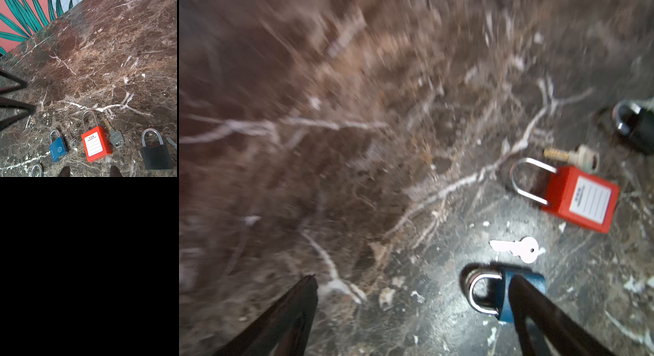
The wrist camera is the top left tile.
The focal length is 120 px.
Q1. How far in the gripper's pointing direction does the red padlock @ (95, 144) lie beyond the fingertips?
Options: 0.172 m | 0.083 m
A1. 0.083 m

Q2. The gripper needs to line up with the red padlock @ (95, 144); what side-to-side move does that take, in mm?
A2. 13 mm to the right

